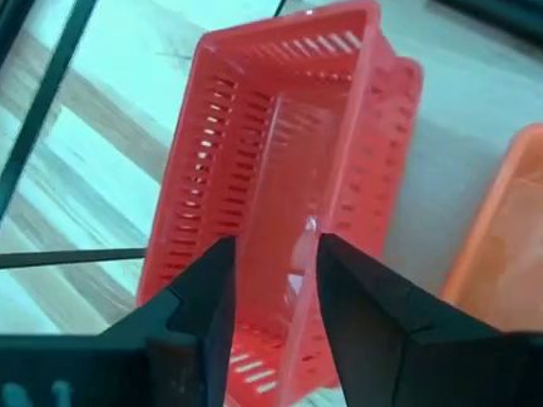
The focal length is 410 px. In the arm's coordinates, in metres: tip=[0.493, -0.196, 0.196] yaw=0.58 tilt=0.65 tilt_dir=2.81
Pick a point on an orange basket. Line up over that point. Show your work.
Orange basket: at (539, 277)
Where the gripper would land: (370, 246)
Error right in the picture ≈ 0.096 m
Error up in the picture ≈ -0.018 m
Picture right, in the arm's axes = (cos(yaw), sin(yaw)) = (cos(0.58), sin(0.58)) = (0.836, 0.548)
Picture up, in the arm's axes = (-sin(yaw), cos(yaw)) = (-0.548, 0.836)
Move = error right * picture right + error up * picture up = 0.096 * (0.836, 0.548) + (-0.018) * (-0.548, 0.836) = (0.090, 0.038) m
New position = tip + move = (0.493, -0.196) + (0.090, 0.038) = (0.583, -0.158) m
Length of the move = sqrt(0.090^2 + 0.038^2) = 0.098 m
Already lined up (within 0.02 m)? 0.098 >= 0.02, so no
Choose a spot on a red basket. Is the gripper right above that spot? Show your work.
Red basket: at (286, 160)
Where the gripper would land: (370, 246)
Error right in the picture ≈ -0.043 m
Error up in the picture ≈ 0.055 m
Picture right, in the arm's axes = (cos(yaw), sin(yaw)) = (cos(0.58), sin(0.58)) = (0.836, 0.548)
Picture up, in the arm's axes = (-sin(yaw), cos(yaw)) = (-0.548, 0.836)
Move = error right * picture right + error up * picture up = -0.043 * (0.836, 0.548) + 0.055 * (-0.548, 0.836) = (-0.066, 0.022) m
New position = tip + move = (0.493, -0.196) + (-0.066, 0.022) = (0.427, -0.174) m
Length of the move = sqrt((-0.066)^2 + 0.022^2) = 0.070 m
Lined up (within 0.02 m)? 0.070 >= 0.02, so no
